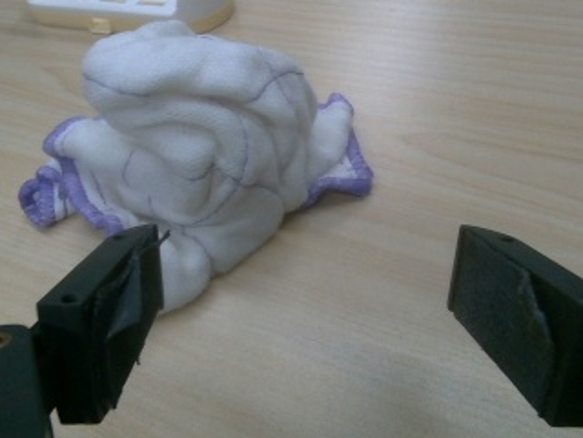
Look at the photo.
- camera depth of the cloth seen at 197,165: 12.9cm
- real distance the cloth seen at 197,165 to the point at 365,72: 14.4cm
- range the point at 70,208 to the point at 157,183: 6.6cm
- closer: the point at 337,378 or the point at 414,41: the point at 337,378
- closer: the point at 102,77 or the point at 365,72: the point at 102,77
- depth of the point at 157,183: 13.6cm
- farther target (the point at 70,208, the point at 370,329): the point at 70,208
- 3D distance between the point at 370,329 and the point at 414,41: 19.1cm
